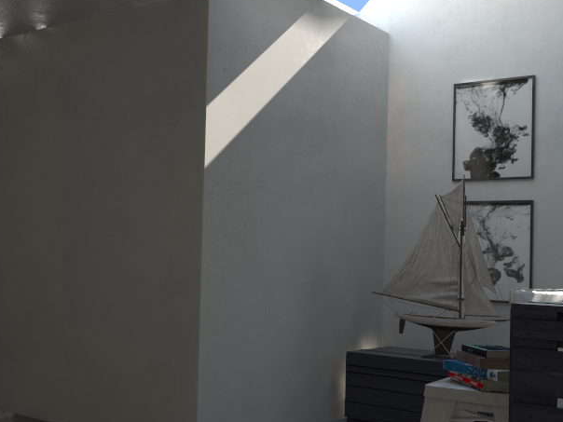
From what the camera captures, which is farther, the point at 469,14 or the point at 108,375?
the point at 469,14

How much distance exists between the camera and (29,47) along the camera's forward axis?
14.7ft

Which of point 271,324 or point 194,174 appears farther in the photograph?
point 271,324

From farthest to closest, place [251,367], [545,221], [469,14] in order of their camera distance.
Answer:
1. [469,14]
2. [545,221]
3. [251,367]

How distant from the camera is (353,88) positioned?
4.87m

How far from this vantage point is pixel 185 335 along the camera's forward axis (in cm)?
371

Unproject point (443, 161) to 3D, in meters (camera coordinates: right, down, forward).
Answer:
(0.96, -0.29, 5.00)

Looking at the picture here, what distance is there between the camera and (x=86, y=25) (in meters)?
4.22

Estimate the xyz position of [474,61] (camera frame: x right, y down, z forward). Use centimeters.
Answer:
(114, -87, 493)

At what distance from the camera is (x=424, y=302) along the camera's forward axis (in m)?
4.51

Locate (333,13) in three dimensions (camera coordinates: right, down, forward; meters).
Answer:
(0.30, -1.12, 4.69)

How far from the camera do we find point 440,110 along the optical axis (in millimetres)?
5031

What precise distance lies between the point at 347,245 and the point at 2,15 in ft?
7.47

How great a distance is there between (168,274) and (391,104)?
6.94ft

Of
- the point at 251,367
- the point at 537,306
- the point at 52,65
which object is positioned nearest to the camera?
the point at 537,306

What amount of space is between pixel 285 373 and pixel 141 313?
2.80 feet

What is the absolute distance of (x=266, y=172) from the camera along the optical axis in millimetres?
4116

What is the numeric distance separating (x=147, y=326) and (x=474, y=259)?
176cm

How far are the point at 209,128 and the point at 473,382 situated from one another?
1693mm

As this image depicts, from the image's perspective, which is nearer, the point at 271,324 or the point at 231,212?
the point at 231,212

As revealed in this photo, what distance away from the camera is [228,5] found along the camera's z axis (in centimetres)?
389

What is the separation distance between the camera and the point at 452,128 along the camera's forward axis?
196 inches

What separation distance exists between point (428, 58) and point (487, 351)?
2789mm
